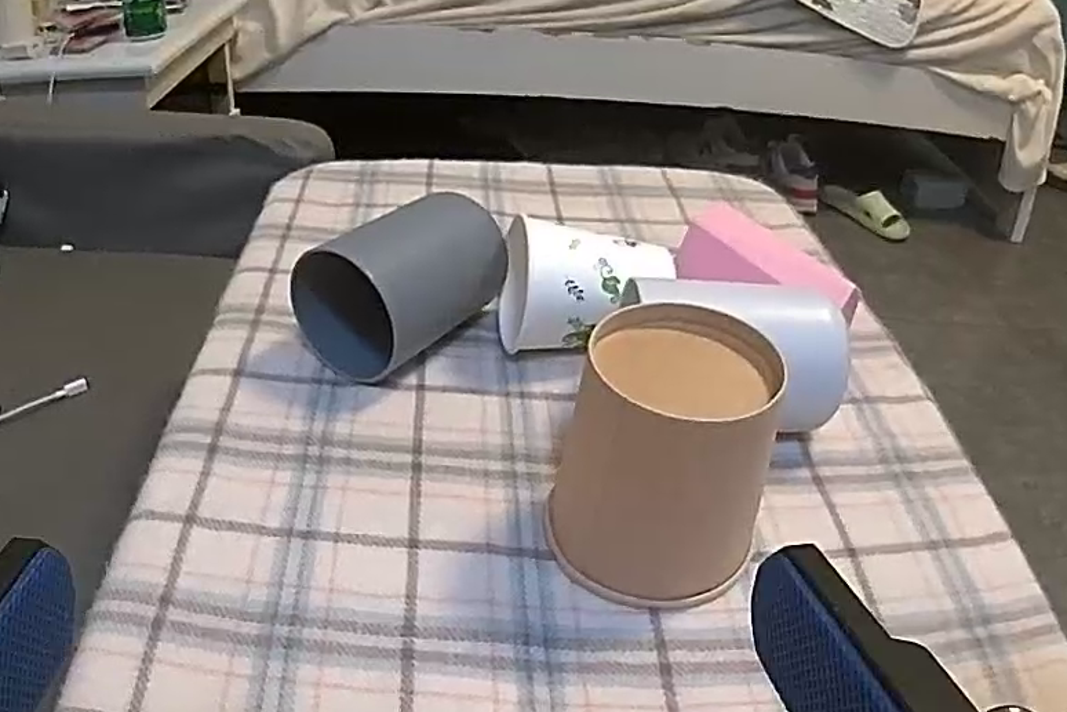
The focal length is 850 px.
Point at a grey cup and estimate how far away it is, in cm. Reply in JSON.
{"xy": [397, 287], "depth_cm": 39.2}
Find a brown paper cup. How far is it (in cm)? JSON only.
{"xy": [666, 457], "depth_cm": 26.8}
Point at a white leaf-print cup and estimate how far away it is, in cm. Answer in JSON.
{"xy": [563, 284], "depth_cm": 40.4}
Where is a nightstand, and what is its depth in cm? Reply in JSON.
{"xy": [91, 50], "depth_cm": 115.3}
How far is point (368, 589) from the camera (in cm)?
30.8
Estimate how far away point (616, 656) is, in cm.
27.9
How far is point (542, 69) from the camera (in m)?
1.569
